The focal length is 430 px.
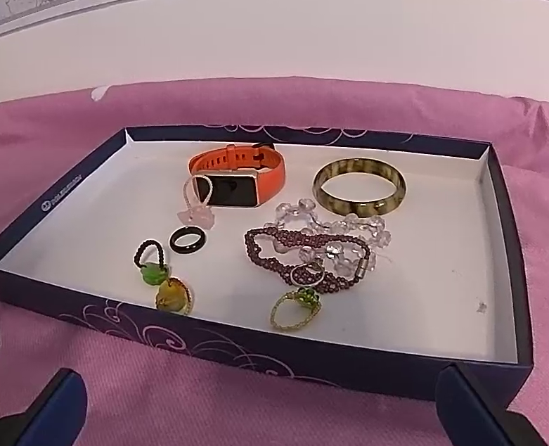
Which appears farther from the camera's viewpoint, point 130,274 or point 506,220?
point 130,274

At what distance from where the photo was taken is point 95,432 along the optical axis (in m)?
0.159

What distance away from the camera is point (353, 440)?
0.149 m

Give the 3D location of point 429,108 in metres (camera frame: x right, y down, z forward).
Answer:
(0.129, -0.096, 0.334)

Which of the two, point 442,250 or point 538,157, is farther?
point 538,157

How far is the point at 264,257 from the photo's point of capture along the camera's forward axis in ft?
0.791

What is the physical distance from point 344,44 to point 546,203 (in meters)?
0.210

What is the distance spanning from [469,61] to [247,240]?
0.802 ft

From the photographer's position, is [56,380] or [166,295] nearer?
[56,380]

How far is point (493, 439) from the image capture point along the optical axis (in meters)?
0.073

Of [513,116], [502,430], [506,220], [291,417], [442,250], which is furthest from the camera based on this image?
[513,116]

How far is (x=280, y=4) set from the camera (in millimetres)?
344

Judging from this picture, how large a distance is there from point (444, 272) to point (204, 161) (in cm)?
18.5

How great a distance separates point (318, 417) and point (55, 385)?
0.349 feet

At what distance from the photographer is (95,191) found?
1.046ft

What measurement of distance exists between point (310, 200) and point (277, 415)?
14.9cm

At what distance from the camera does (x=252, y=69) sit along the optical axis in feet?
1.278

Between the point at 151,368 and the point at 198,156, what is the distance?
173mm

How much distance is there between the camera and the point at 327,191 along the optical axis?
0.888 ft

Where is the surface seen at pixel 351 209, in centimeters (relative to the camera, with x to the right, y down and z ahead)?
(4.7, -0.9, 26.1)

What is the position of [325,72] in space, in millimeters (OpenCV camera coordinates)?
(46, -135, 369)

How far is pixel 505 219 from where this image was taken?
0.702 ft

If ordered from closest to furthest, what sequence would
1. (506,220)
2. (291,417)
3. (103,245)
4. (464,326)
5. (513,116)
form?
(291,417) < (464,326) < (506,220) < (103,245) < (513,116)
